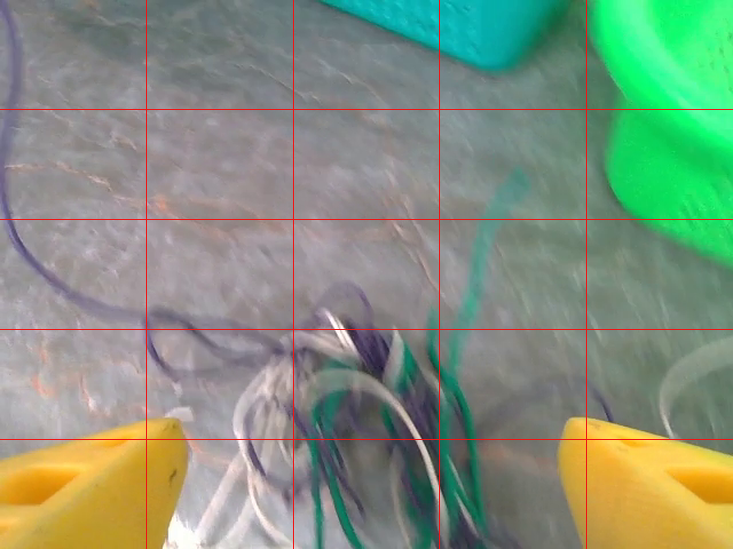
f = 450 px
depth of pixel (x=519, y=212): 21.3 cm
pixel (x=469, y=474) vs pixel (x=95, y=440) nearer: pixel (x=95, y=440)
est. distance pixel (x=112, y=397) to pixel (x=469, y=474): 15.7 cm
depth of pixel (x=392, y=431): 18.2 cm
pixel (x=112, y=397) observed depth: 19.8 cm
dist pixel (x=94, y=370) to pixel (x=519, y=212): 21.1 cm
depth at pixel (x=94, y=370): 20.4 cm
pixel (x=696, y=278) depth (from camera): 19.3 cm
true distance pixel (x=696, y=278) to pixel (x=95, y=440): 22.4 cm
